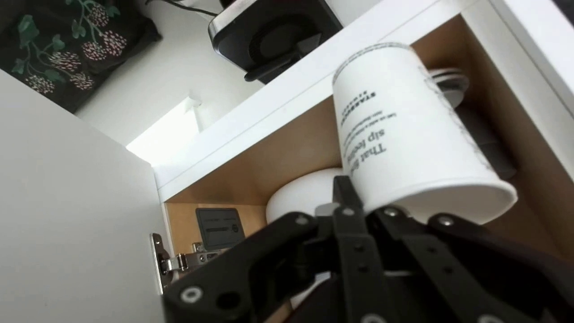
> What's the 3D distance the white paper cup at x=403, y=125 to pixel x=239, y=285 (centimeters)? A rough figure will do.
10 cm.
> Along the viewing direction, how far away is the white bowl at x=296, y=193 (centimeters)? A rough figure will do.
47 cm.
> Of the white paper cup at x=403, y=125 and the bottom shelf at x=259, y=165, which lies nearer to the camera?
The white paper cup.
